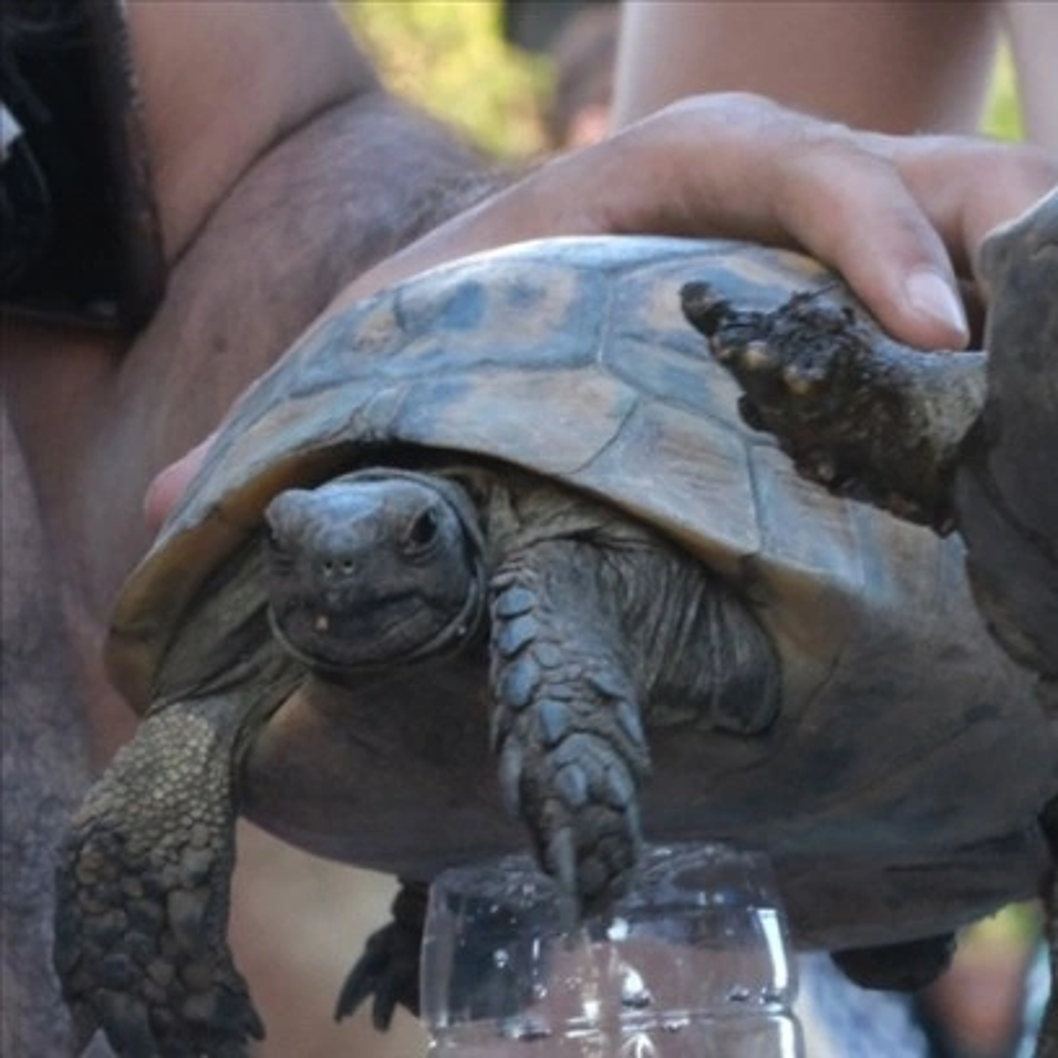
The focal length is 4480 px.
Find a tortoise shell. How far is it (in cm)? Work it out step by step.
Location: (701, 488)
Endpoints: (296, 348), (1043, 799)
Size in the image = sqrt((1043 - 296)^2 + (799 - 348)^2) = 873 px
Physical size ≈ 14.5 cm
Distance = focal length * physical size / size in the image = 4480 * 14.5 / 873 = 74.4 cm
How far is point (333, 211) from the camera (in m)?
0.990
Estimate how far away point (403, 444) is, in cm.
75.0
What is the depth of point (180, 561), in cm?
75.1
